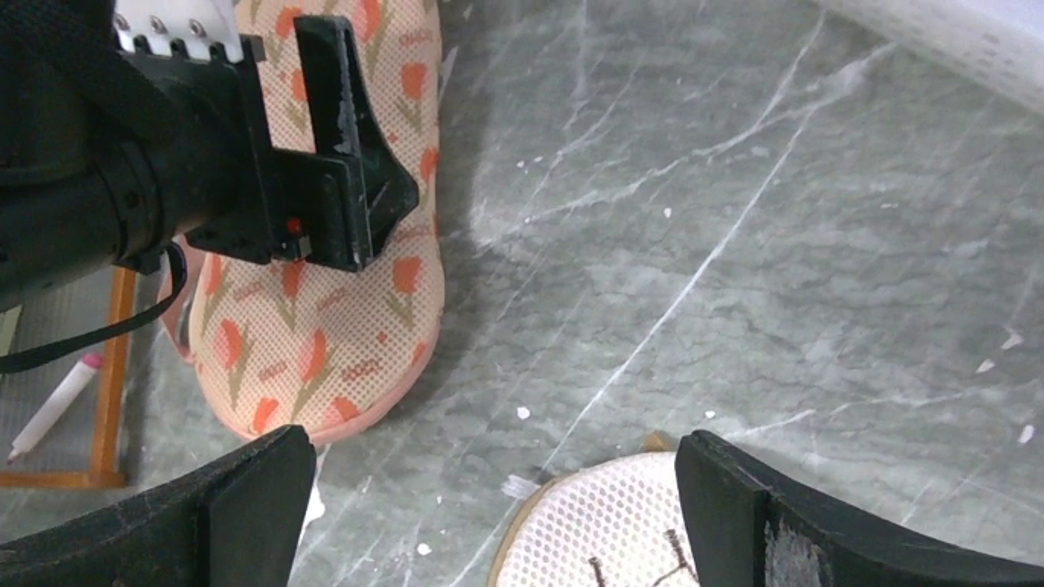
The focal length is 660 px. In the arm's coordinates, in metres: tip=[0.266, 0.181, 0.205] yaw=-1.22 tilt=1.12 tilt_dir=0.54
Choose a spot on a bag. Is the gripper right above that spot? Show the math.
Bag: pixel (318, 341)
Where the gripper would land: (644, 474)
Offset right in the image ≈ -0.169 m
Offset up in the image ≈ 0.073 m
Image right, in the arm's axes = (cos(yaw), sin(yaw)) = (cos(-1.22), sin(-1.22)) = (0.344, -0.939)
Image up, in the arm's axes = (-sin(yaw), cos(yaw)) = (0.939, 0.344)
Move = offset right × image right + offset up × image up = -0.169 × (0.344, -0.939) + 0.073 × (0.939, 0.344) = (0.010, 0.184) m
New position = tip + move = (0.266, 0.181) + (0.010, 0.184) = (0.276, 0.365) m
Length of the move = √(0.010² + 0.184²) = 0.184 m
Lined up (within 0.02 m)? 0.184 ≥ 0.02, so no
